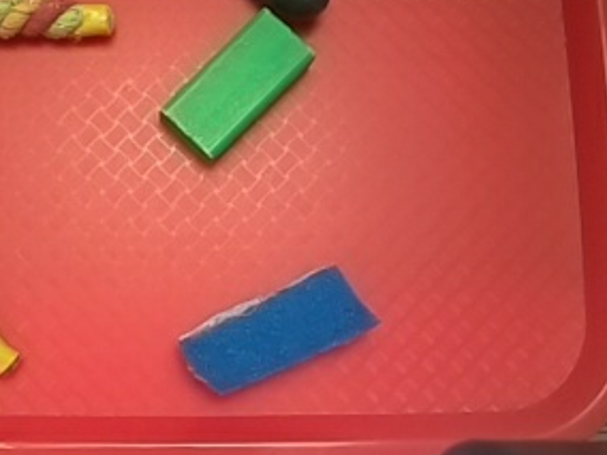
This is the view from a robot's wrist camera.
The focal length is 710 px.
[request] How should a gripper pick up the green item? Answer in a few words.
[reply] Grip gently across its long sides
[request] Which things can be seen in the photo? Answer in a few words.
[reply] Green block, blue piece, twisted multicoloured stick, yellow tip, dark object, red tray
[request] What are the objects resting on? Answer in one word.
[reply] Tray
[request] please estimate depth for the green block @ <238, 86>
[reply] 28.2 centimetres
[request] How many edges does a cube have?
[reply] A cube has twelve edges.
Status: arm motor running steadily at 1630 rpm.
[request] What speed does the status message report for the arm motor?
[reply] The arm motor is running at 1630 rpm.
